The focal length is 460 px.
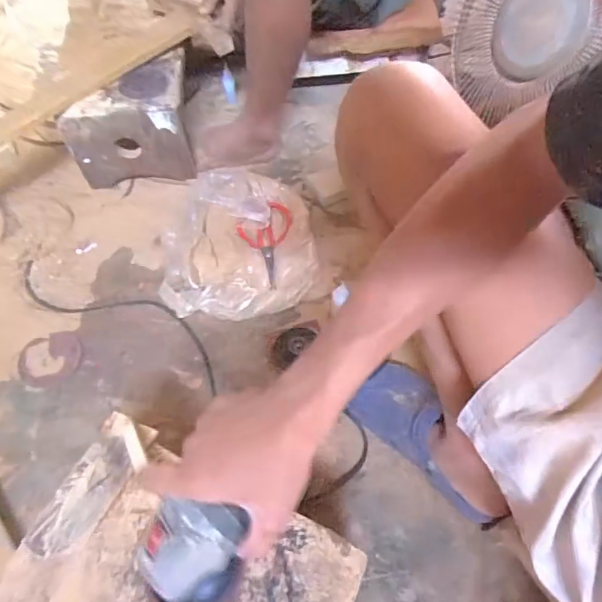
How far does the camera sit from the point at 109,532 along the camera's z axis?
0.48 meters

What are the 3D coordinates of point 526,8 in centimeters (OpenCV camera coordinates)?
(23.8, -31.0, 48.2)

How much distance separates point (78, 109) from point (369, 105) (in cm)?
58.9

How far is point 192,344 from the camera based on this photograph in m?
0.77

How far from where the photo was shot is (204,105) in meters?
1.06

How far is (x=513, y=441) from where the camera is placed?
15.81 inches

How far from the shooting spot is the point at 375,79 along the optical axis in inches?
16.90

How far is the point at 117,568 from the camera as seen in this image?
0.46 meters

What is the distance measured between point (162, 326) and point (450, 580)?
57.6 centimetres

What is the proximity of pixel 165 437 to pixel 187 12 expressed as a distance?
2.544 feet

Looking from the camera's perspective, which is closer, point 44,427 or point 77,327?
point 44,427

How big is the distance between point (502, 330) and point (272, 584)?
333mm

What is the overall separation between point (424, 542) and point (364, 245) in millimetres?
502

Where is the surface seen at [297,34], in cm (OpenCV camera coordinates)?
(-0.6, -51.2, 87.9)

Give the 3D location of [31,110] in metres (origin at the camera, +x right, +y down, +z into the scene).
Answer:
(-0.509, -0.359, 0.865)

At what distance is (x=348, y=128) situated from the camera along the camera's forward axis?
0.48 meters

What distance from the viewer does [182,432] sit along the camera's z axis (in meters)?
0.69

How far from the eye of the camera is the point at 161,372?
75.6 cm

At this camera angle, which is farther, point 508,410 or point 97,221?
point 97,221

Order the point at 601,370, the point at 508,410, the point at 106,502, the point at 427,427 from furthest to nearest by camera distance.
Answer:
the point at 427,427 → the point at 106,502 → the point at 508,410 → the point at 601,370

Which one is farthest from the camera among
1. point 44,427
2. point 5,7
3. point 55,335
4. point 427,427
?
point 5,7

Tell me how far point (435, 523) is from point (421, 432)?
0.13 metres

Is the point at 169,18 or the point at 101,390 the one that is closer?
the point at 101,390
